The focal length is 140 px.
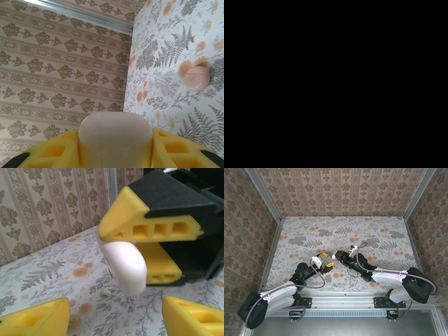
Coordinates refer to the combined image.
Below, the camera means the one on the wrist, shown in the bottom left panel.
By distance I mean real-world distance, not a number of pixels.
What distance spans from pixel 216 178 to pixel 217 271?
82 mm

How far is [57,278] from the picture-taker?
428mm

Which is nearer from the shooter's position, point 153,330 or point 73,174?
point 153,330

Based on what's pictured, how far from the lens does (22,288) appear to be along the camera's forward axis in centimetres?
39.8

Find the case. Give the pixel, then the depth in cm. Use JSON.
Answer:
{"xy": [124, 267], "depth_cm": 8.6}

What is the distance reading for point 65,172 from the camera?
622 millimetres

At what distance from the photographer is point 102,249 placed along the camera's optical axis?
10.4 centimetres

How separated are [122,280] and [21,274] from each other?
0.477 metres

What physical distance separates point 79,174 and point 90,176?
0.243 ft

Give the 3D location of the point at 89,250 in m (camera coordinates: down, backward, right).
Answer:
(-0.007, -0.563, -0.089)

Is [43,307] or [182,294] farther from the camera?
[182,294]

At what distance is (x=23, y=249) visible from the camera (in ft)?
1.853

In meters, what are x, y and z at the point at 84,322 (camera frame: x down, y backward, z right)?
(0.142, -0.292, -0.056)

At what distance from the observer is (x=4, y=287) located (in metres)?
0.410

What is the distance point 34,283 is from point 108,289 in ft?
0.729

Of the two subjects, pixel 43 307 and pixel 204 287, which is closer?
pixel 43 307

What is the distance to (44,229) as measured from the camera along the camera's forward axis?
612 mm

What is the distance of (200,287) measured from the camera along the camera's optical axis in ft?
1.127
